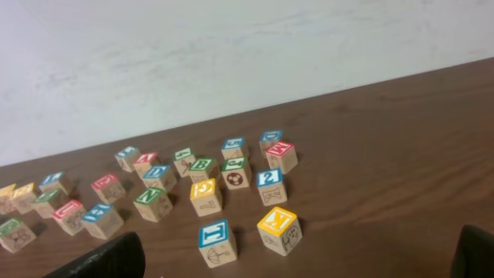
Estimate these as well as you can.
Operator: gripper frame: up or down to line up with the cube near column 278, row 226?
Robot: down
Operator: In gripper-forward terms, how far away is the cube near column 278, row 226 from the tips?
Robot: 6.4in
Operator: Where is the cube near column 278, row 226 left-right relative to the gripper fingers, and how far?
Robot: 0.6in left
